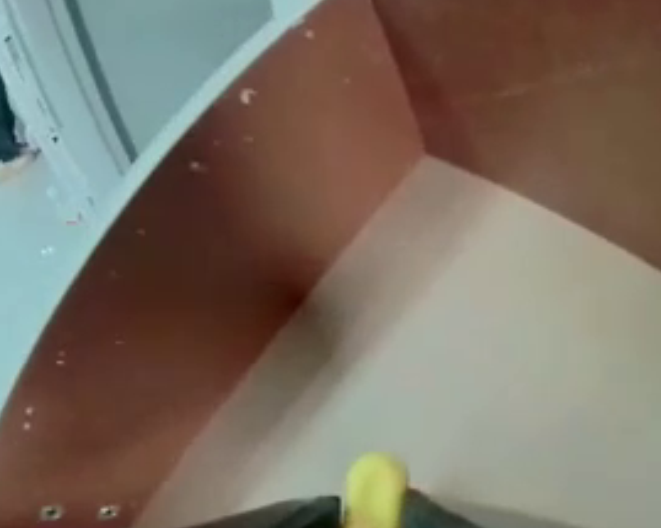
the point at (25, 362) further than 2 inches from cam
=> Yes
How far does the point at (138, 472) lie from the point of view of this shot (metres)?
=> In camera coordinates, the point at (138, 472) has a depth of 0.162 metres.
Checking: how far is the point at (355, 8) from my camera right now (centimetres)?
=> Seen from the camera, the point at (355, 8) lies at a depth of 13.4 centimetres.
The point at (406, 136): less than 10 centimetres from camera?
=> No
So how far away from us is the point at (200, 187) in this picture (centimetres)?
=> The depth of the point at (200, 187) is 13.1 centimetres.
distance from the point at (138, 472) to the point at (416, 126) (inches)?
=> The distance from the point at (138, 472) to the point at (416, 126) is 8.9 inches.
